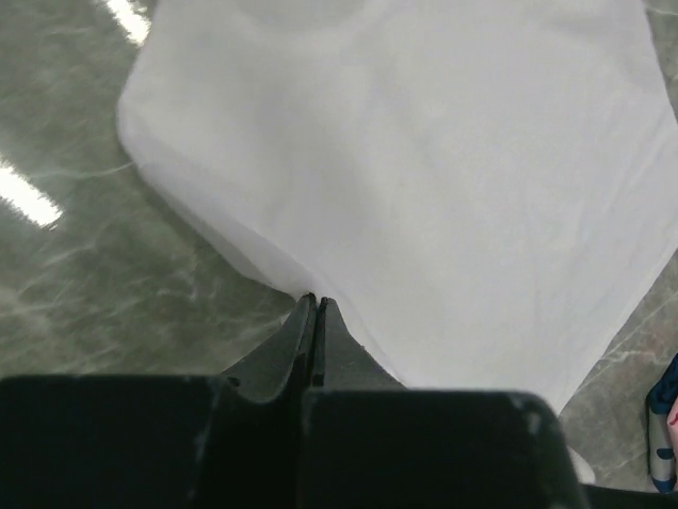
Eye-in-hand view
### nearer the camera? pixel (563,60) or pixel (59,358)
pixel (59,358)

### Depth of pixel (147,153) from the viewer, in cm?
23.6 centimeters

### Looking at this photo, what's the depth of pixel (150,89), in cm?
22.9 centimeters

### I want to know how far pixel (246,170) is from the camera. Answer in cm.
26.4 centimeters

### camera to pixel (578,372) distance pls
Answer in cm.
51.2 centimeters

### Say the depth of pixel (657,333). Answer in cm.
58.0 centimeters

